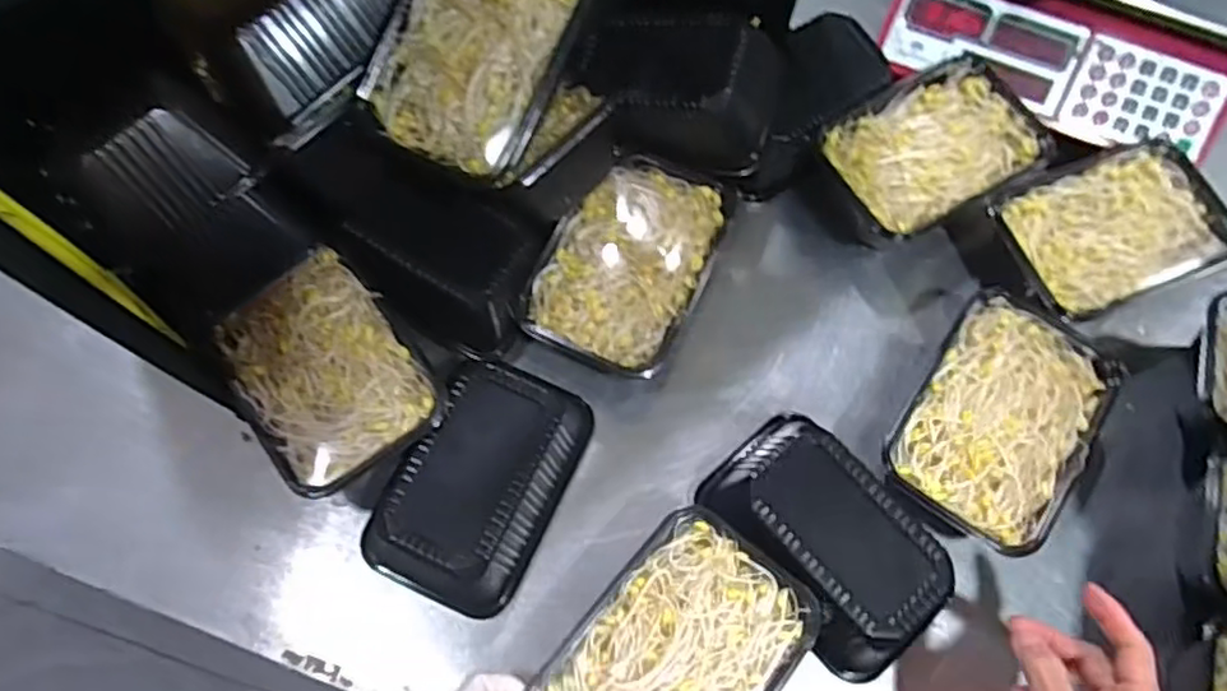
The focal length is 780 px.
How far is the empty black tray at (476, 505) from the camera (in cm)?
57.6
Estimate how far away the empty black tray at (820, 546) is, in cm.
56.3
